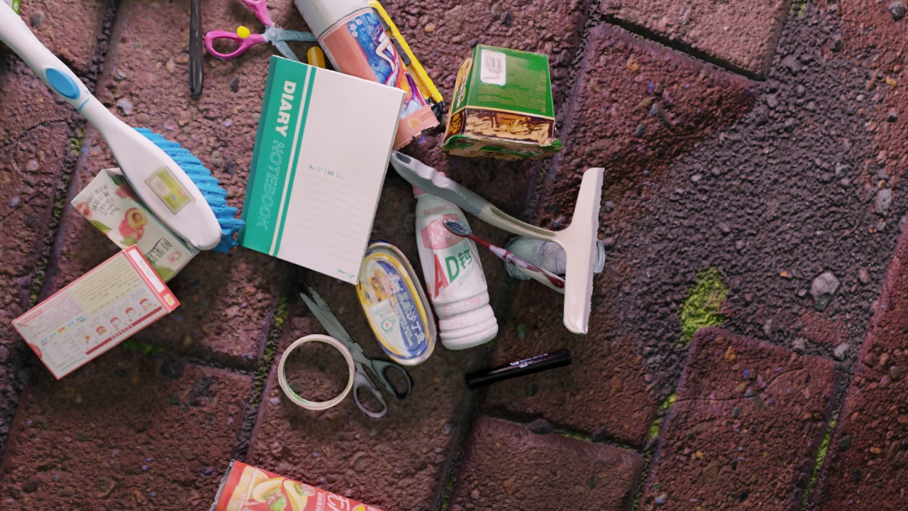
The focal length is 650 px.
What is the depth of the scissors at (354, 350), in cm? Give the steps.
Opposite edges: (300, 293), (405, 398)
True size parallel to the image plane ≈ 17.4 cm
Size in the image = √((405 − 300)² + (398 − 293)²) = 148 px
Depth = focal length × true size / size in the image = 650 × 17.4 / 148 = 76.4 cm
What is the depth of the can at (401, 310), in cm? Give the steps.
Opposite edges: (370, 242), (423, 362)
True size parallel to the image plane ≈ 14.9 cm
Size in the image = √((423 − 370)² + (362 − 242)²) = 131 px
Depth = focal length × true size / size in the image = 650 × 14.9 / 131 = 73.9 cm
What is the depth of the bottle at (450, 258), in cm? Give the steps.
Opposite edges: (416, 187), (460, 350)
True size parallel to the image plane ≈ 19.2 cm
Size in the image = √((460 − 416)² + (350 − 187)²) = 169 px
Depth = focal length × true size / size in the image = 650 × 19.2 / 169 = 73.8 cm
